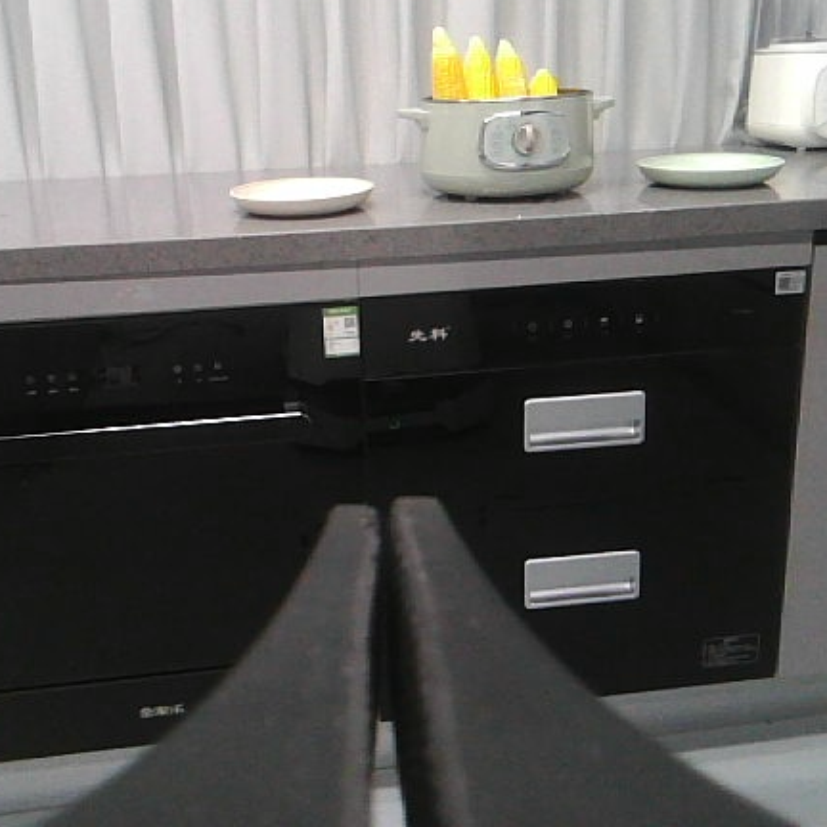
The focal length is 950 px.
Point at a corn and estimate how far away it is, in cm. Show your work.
Location: (447, 62)
Opposite edges: (447, 35), (447, 98)
Size in the image = 98 - 35 = 63 px
True size ≈ 8.5 cm
Depth = focal length * true size / size in the image = 950 * 8.5 / 63 = 128.2 cm
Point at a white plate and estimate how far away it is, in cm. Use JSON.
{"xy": [722, 167], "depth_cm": 137.1}
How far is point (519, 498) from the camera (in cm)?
128.0
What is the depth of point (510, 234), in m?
1.159
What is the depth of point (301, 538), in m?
1.253
